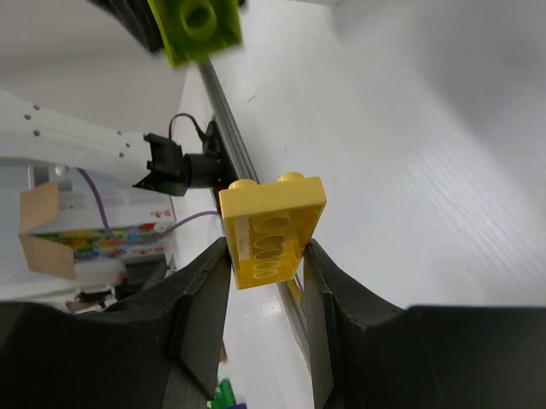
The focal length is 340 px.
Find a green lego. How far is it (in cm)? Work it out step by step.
Location: (196, 27)
Edges: (161, 33), (239, 24)
Apparent span = sqrt((239 - 161)**2 + (33 - 24)**2) = 79 px
Actual span ~ 2.9 cm
Distance = focal length * actual span / apparent span = 340 * 2.9 / 79 = 12.5 cm
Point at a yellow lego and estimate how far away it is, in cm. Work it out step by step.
Location: (270, 217)
Edges: (226, 237), (317, 220)
Apparent span = sqrt((317 - 226)**2 + (237 - 220)**2) = 93 px
Actual span ~ 3.0 cm
Distance = focal length * actual span / apparent span = 340 * 3.0 / 93 = 11.0 cm
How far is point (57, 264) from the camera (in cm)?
79.8
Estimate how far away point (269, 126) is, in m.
0.462
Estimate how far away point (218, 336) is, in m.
0.116
